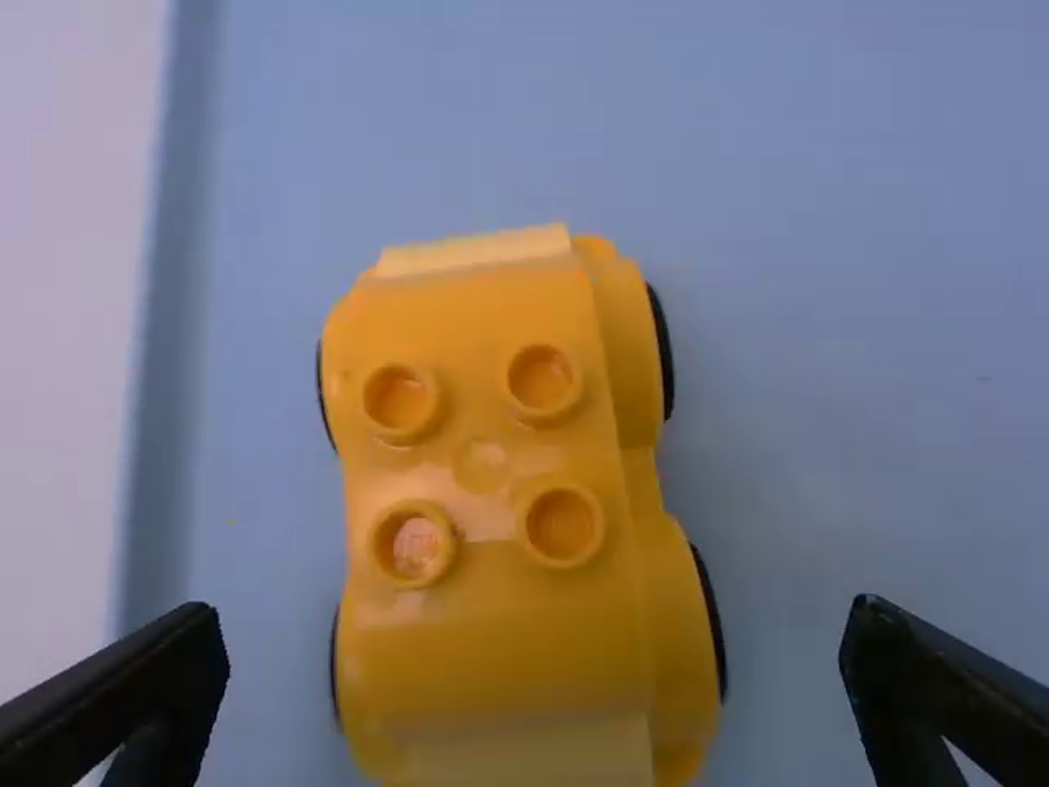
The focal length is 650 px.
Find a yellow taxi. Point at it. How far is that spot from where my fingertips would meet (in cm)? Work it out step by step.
Where the fingertips would meet: pixel (531, 636), depth ~ 9.5 cm
Yellow taxi: pixel (484, 630), depth ~ 7.6 cm
Ahead = object depth - fingertip depth = 7.6 - 9.5 = -1.9 cm
Right of the fingertips ~ -0.6 cm
Down from the fingertips ~ -0.8 cm
Total distance = sqrt(ahead**2 + right**2 + down**2) = sqrt((-1.9)**2 + (-0.6)**2 + (-0.8)**2) = 2.1 cm
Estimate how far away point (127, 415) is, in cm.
14.6
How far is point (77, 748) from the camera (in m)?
0.067
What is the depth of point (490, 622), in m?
0.076
